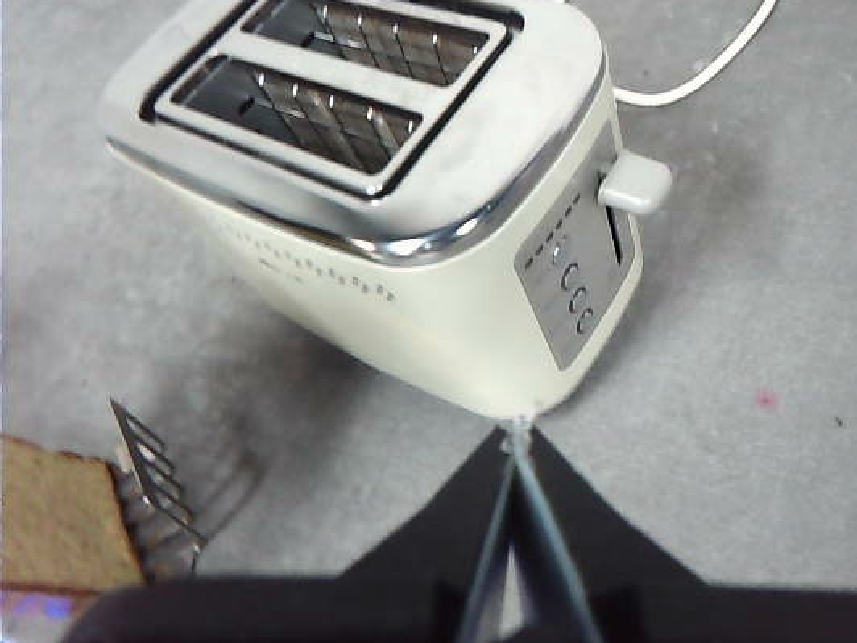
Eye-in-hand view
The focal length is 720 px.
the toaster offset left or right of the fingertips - left: 4.9cm
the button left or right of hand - right
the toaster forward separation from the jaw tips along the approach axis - 16.9cm
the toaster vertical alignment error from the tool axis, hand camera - up: 0.9cm
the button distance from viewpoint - 32.1cm
